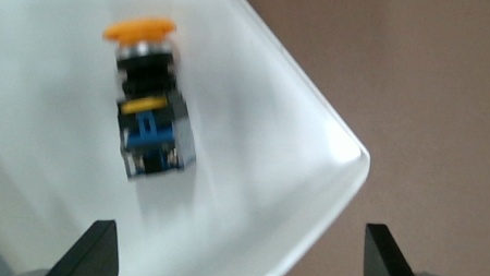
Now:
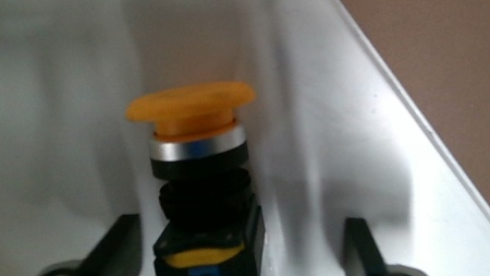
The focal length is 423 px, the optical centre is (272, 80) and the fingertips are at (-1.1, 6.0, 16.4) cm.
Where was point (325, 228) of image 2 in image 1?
[225, 121]
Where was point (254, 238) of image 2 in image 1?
[175, 102]
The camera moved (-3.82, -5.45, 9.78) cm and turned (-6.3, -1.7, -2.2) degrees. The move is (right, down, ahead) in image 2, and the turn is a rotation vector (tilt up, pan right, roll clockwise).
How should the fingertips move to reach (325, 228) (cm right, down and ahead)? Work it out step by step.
Same point in image 1: (225, 121)
Lens distortion: small
With the camera's turn undone = (225, 121) rotated by (6.3, 1.7, 2.2) degrees = (237, 73)
Shift in y = 73 - 228 = -155 px
Pixels from centre = 73 - 80 = -7 px
Depth = (focal length * move down - pixels from centre * move ahead) / shift = (423 * (-5.45) - (-7) * 9.78) / (-155) = (-2305.35 - (-68.46)) / (-155) = -2236.89 / (-155) = 14.4 cm
Right of the camera = (x - centre x) * depth / focal length = (325 - 272) * 14.4 / 423 = 1.8 cm
Down from the camera = (y - centre y) * depth / focal length = (228 - 80) * 14.4 / 423 = 5.0 cm
Offset = (right, down, depth) - fingertips = (1.8, 5.0, 14.4) - (-1.1, 6.0, 16.4) = (2.9, -1.0, -2.0) cm
Between the fingers? maybe
